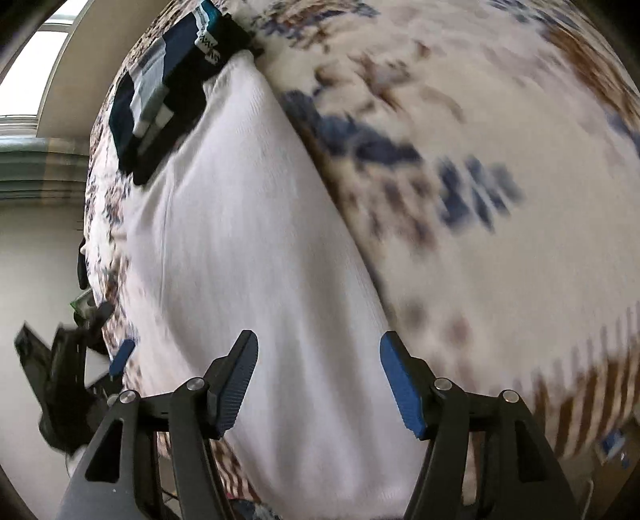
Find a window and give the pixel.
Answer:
(24, 72)

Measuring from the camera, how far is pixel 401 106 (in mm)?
165

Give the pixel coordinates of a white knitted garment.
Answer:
(240, 240)

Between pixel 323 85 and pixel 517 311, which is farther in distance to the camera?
pixel 323 85

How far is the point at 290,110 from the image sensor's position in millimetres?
225

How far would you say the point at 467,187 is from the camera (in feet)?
0.49

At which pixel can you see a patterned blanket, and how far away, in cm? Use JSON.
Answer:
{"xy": [480, 160], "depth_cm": 14.2}

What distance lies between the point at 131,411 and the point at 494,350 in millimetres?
216

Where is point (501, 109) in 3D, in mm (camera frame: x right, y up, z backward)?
(149, 130, -125)

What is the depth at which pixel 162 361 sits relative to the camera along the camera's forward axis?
0.38 m

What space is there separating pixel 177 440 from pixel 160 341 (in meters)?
0.41

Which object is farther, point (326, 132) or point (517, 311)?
point (326, 132)

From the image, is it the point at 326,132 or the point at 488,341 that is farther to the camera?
the point at 326,132

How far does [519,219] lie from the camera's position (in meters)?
0.13

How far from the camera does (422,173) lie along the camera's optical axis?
0.17 meters

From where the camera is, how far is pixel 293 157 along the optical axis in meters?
0.21

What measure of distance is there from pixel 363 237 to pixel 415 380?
0.13 metres

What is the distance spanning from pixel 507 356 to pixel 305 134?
0.26 metres

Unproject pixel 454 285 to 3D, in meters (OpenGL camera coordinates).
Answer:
(0.099, -0.011, -0.161)

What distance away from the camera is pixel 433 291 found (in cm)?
16.8
